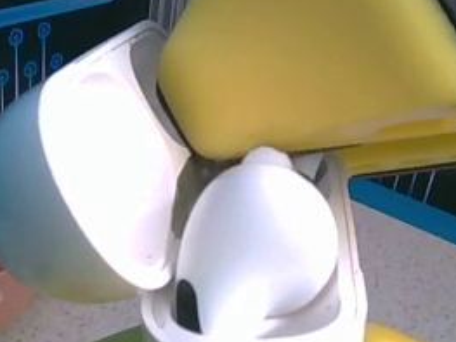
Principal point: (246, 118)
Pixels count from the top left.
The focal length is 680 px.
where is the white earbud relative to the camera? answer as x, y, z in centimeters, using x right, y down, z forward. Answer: (0.1, 1.2, 6.7)
